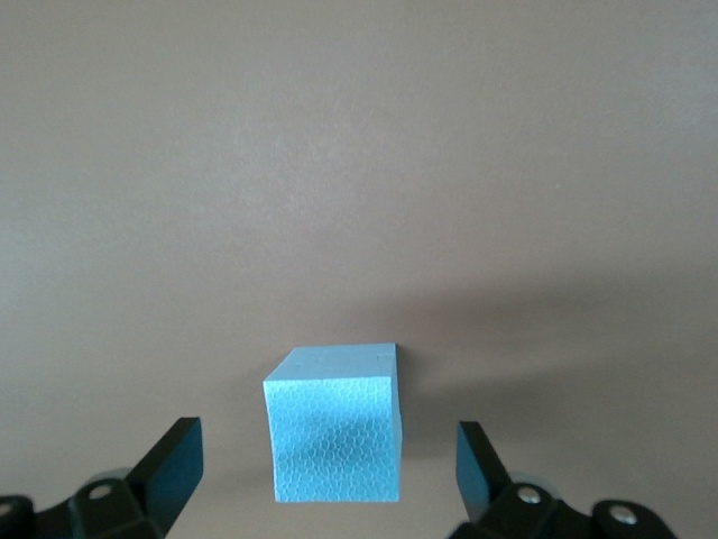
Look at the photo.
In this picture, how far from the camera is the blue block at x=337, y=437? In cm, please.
The blue block at x=337, y=437 sits about 19.4 cm away.
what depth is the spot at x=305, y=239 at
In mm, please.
It's about 254 mm away.
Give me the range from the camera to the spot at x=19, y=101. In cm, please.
About 26.4 cm.
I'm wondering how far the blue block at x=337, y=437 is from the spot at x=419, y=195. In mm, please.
I get 135 mm.
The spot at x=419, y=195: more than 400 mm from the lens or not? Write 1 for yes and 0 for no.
0
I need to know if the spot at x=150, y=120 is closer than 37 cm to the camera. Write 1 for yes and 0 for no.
1
